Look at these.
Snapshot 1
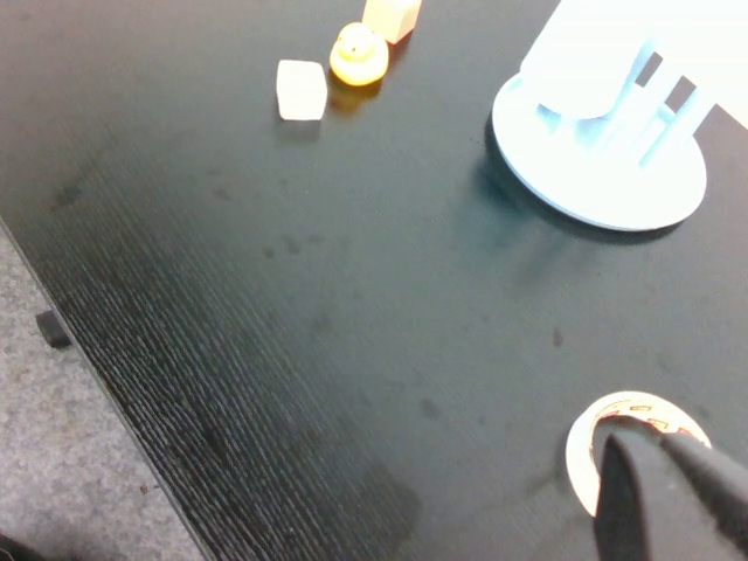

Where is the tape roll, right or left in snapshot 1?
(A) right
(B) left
(A) right
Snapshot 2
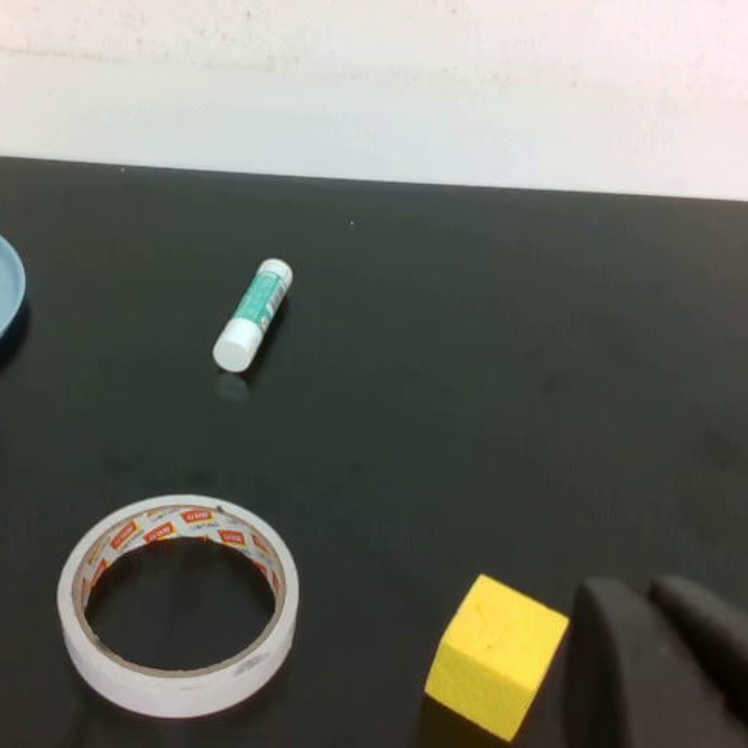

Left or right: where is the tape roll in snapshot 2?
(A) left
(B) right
(A) left
